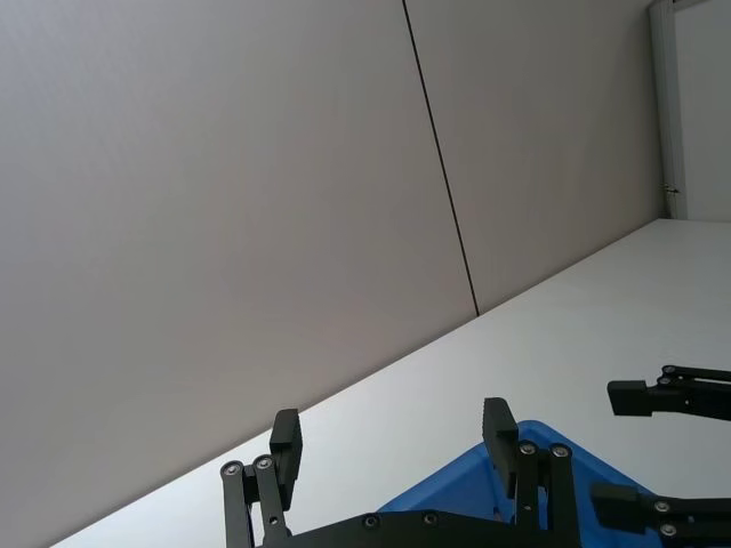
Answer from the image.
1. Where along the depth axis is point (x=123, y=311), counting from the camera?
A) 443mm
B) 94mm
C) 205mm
A
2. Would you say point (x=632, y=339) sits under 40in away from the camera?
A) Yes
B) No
A
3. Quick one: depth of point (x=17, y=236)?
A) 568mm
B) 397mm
B
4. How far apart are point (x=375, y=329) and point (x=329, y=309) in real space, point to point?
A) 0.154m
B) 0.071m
B
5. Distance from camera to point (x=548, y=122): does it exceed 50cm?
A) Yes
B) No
A
